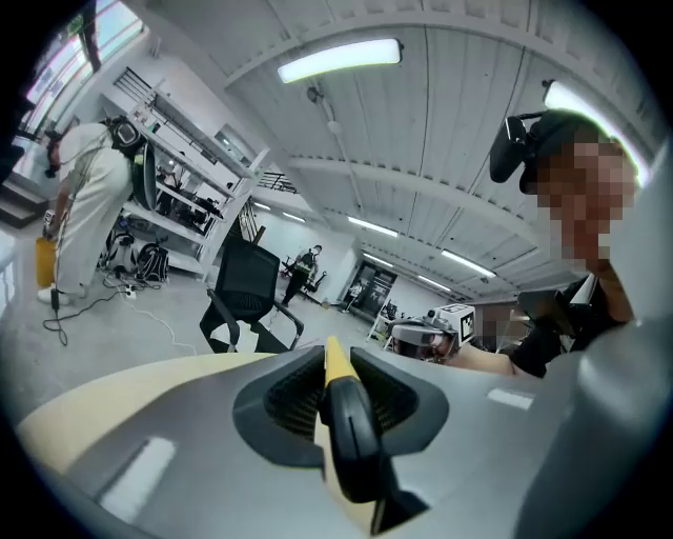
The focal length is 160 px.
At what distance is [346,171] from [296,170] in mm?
1459

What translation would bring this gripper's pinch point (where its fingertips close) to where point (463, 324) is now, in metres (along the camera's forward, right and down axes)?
(0.139, 0.242, 0.058)

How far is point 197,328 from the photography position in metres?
1.208

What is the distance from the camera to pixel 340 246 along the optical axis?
199.49 inches

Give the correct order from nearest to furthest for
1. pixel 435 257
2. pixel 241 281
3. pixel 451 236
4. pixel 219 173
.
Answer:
pixel 241 281, pixel 451 236, pixel 435 257, pixel 219 173

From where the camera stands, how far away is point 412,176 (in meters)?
1.957

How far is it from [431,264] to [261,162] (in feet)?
17.023

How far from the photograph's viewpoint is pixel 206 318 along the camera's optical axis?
75.0 centimetres

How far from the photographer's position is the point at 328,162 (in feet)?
8.254

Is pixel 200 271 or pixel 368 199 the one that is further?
pixel 368 199

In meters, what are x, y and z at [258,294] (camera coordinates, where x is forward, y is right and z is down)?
(1.026, -0.530, 0.184)

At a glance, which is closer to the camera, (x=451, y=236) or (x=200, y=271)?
(x=200, y=271)

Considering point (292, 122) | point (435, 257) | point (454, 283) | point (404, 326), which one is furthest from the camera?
point (454, 283)

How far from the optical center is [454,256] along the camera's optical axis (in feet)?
8.736

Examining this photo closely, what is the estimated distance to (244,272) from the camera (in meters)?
0.916

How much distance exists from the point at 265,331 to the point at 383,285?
15.066 feet

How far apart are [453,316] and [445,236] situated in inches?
132.17

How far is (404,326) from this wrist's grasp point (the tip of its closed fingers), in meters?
0.203

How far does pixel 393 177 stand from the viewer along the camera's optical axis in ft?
6.829

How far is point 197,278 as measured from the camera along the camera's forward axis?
2.103m

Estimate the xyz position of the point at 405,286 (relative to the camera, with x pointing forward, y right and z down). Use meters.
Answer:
(5.217, 2.450, 0.669)

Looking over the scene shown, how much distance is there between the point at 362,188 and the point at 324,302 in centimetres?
346.9

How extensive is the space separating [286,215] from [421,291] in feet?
18.157

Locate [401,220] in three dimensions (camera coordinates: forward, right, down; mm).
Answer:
(3253, 1454, -1036)

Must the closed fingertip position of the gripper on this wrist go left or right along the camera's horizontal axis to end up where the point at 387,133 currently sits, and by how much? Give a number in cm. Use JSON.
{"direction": "right", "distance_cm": 63.1}

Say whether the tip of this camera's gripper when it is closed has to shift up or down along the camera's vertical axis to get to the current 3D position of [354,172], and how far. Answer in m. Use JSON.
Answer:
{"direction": "up", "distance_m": 1.605}
